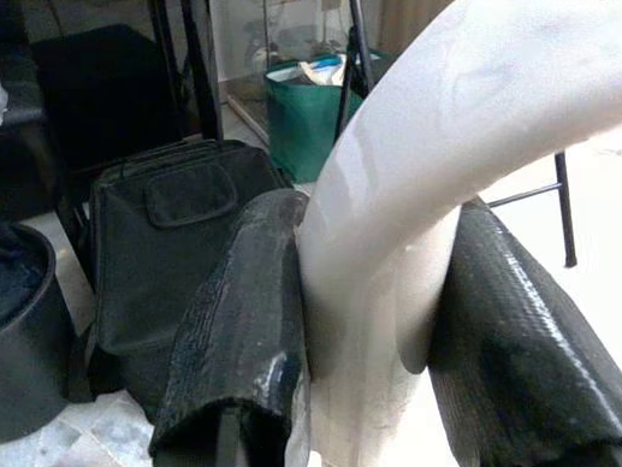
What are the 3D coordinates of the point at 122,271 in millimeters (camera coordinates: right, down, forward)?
(-305, 60, 759)

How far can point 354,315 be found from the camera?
0.065m

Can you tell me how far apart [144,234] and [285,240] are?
0.823 m

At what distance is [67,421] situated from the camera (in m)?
0.815

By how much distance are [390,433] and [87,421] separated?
0.873 m

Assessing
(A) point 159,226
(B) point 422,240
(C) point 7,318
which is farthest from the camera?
(A) point 159,226

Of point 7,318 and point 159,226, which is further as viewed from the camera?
point 159,226

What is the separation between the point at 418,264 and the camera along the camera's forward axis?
0.197 ft

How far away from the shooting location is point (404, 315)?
0.066m

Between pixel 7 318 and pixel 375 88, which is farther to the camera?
pixel 7 318

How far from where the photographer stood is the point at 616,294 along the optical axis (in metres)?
0.996

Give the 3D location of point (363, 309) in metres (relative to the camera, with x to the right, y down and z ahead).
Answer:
(0.007, 0.010, 0.064)

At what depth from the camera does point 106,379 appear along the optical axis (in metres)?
0.839

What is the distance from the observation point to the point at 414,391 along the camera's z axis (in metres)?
0.085

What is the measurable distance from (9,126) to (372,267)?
79.6cm

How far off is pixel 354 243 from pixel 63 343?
827mm

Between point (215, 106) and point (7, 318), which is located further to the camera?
point (215, 106)

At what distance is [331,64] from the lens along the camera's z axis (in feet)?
4.183

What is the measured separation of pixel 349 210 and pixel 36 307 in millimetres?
737

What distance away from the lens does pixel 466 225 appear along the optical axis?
0.223ft

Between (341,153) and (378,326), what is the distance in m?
0.024

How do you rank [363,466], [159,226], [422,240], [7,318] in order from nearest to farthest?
1. [422,240]
2. [363,466]
3. [7,318]
4. [159,226]

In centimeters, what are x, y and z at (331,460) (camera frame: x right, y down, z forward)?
(0.4, 4.6, 10.0)
